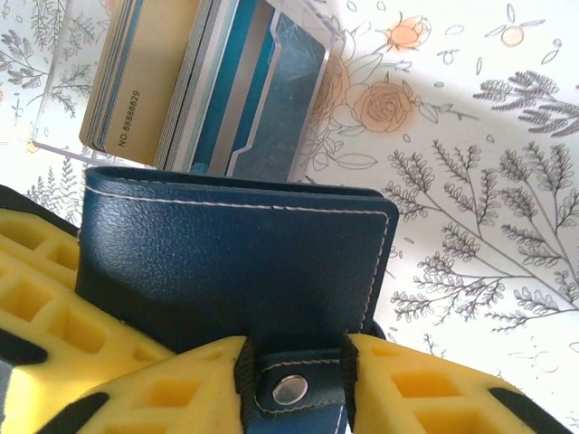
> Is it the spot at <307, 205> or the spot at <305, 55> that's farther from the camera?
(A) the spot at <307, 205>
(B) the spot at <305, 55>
B
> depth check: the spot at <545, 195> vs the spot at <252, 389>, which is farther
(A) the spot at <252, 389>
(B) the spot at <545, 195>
B
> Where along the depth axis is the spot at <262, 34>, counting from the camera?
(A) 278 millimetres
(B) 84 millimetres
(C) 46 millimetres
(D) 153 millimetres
D
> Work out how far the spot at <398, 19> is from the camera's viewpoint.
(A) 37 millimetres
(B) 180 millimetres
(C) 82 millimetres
B
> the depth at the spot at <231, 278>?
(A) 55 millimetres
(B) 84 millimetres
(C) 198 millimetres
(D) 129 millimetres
B
